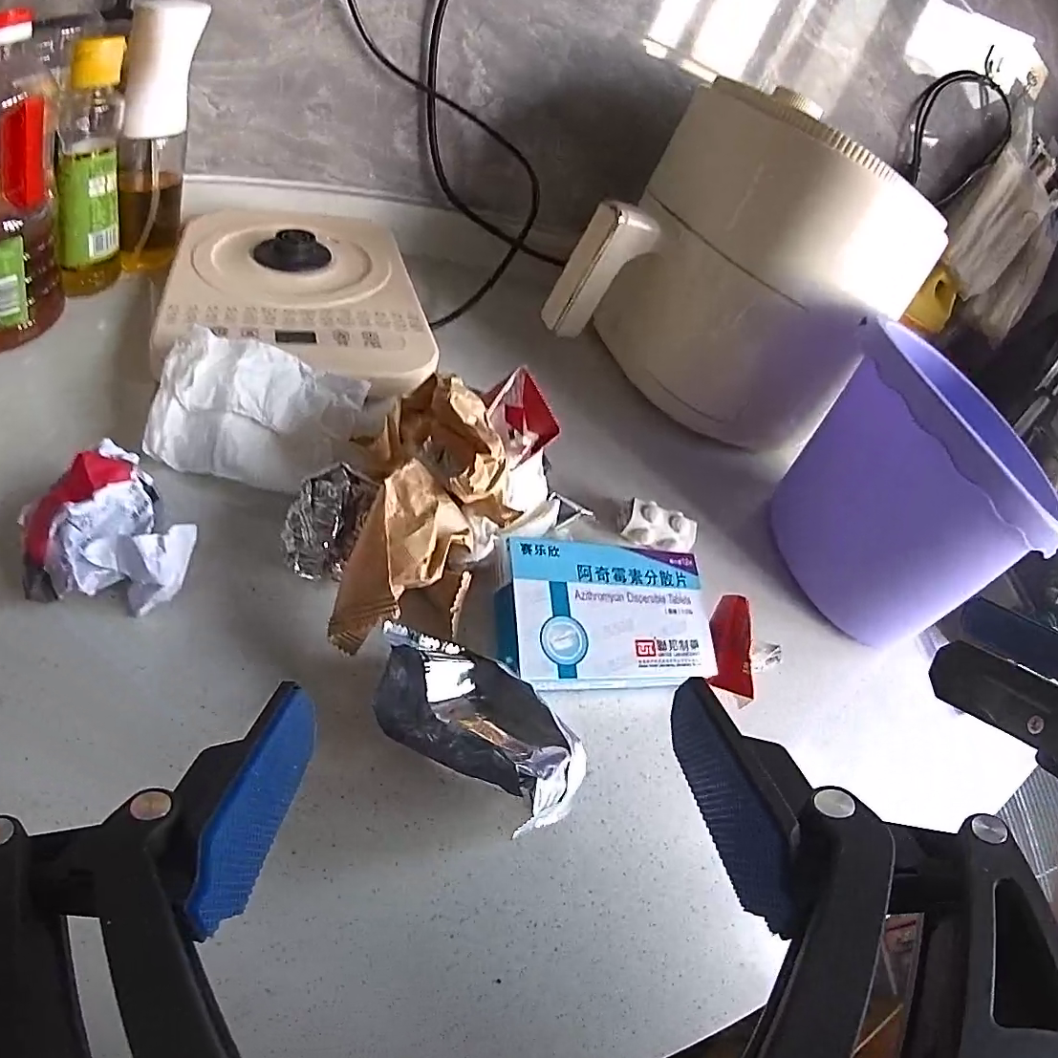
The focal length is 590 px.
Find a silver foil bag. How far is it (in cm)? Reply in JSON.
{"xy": [472, 727], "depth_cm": 17.9}
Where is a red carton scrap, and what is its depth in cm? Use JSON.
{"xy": [730, 651], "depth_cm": 26.4}
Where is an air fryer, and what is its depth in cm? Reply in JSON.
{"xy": [759, 278], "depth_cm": 31.9}
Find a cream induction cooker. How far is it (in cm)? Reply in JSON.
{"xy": [300, 288], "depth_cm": 33.8}
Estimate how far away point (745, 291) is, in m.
0.329
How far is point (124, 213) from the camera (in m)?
0.307
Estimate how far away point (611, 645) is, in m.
0.245
